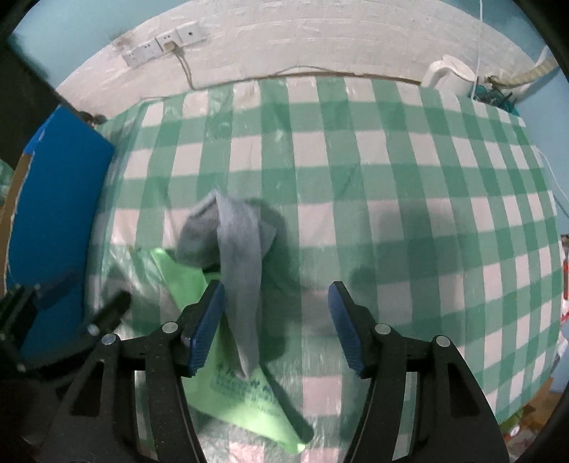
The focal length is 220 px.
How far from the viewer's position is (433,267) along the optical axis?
15.4cm

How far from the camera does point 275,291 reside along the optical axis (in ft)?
0.560

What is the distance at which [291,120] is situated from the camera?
196 mm

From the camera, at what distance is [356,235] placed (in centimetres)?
17.2

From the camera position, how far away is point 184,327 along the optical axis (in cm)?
7.4

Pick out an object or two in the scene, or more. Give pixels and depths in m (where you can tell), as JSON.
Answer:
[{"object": "green cloth", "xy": [242, 395], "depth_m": 0.145}, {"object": "grey cloth", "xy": [234, 245]}]

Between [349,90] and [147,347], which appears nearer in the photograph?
[147,347]

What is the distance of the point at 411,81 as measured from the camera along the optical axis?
1.839 feet

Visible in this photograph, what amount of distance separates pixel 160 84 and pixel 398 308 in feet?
3.299

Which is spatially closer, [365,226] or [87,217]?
[365,226]

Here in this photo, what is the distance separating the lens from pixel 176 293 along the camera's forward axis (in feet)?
0.573

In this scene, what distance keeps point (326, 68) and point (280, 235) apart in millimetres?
736

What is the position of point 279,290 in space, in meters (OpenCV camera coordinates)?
(0.003, 0.047, 0.170)

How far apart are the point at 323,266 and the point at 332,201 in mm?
55

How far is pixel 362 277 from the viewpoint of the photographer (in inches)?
6.44

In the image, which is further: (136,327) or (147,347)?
(136,327)

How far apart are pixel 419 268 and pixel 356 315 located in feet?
0.378

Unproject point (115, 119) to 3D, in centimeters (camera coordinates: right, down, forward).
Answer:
(-25.7, -17.9, 25.0)
